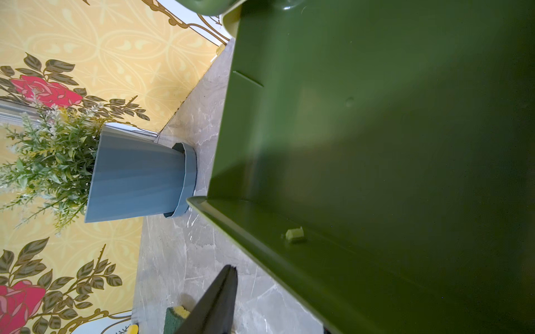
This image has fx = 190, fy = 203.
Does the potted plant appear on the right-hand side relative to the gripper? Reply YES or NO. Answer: NO.
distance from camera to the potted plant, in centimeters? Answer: 25.5
